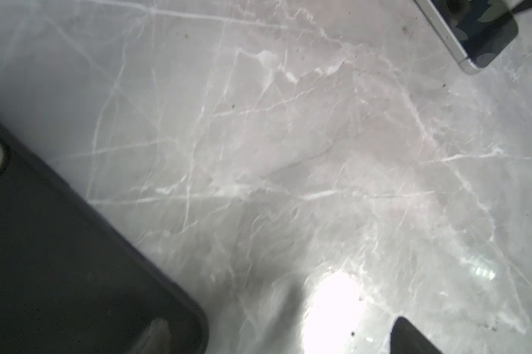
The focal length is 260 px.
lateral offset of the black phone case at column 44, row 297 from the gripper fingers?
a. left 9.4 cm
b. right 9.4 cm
a
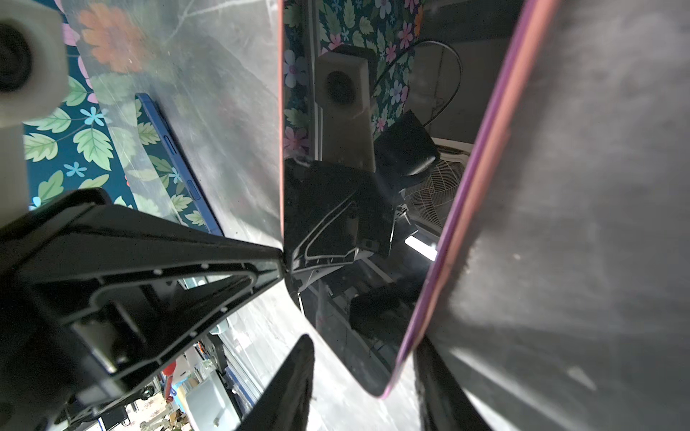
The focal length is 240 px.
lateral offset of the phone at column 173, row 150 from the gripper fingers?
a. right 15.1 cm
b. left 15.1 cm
b
